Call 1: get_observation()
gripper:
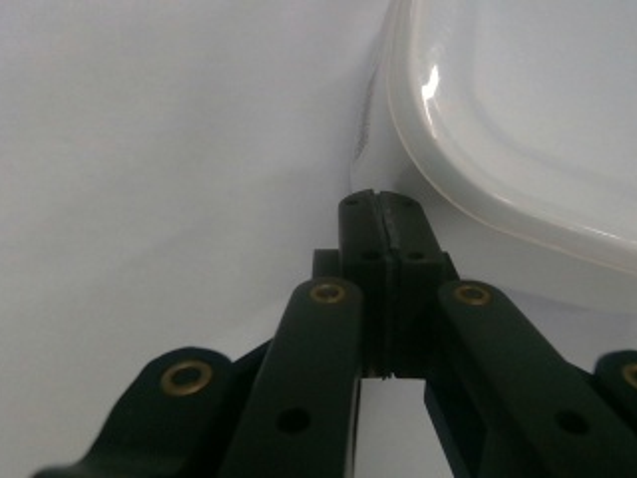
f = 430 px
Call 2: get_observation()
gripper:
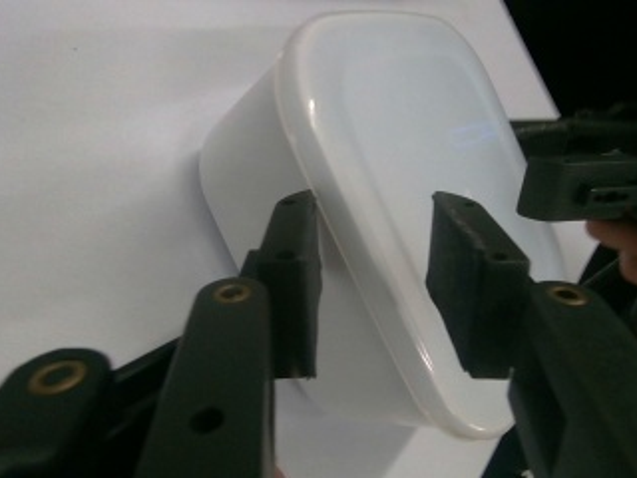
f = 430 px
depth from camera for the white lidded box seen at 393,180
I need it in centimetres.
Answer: About 11.2 centimeters
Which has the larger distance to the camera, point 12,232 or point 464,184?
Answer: Point 464,184
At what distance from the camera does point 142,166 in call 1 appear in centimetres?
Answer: About 12.7 centimeters
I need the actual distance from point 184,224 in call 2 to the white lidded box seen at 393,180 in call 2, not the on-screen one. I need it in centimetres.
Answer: About 7.0 centimeters
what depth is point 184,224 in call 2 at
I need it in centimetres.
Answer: About 14.1 centimeters
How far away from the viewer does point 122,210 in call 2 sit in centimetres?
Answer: About 13.0 centimeters
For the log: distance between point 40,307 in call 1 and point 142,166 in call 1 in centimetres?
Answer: About 4.5 centimeters
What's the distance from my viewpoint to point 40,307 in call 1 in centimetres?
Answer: About 11.3 centimeters
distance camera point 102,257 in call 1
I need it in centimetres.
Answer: About 11.9 centimeters
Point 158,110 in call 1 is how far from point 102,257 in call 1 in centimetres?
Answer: About 4.7 centimeters
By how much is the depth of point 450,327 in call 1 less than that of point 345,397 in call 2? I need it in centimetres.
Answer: 6.4 centimeters
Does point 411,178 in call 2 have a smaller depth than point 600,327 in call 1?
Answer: Yes
